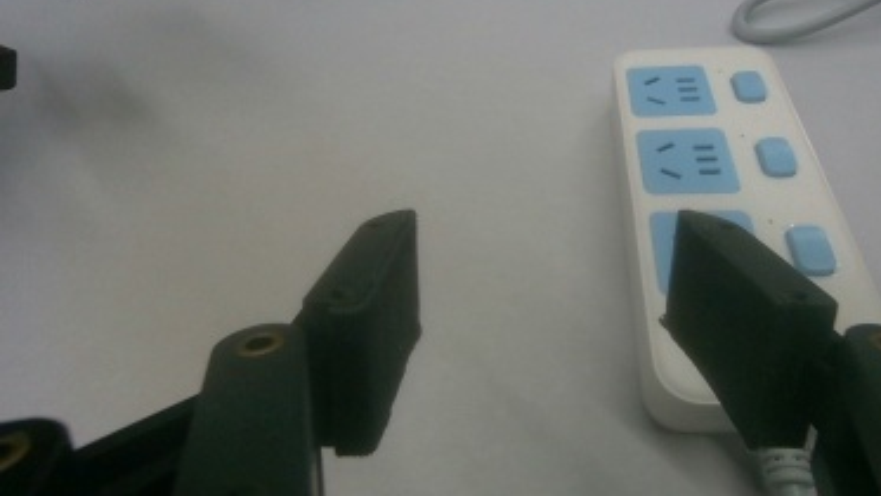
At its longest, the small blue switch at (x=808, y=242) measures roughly 18 millimeters.
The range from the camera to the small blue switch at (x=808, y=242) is 166 millimeters.
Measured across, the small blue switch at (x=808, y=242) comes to 12 millimeters.
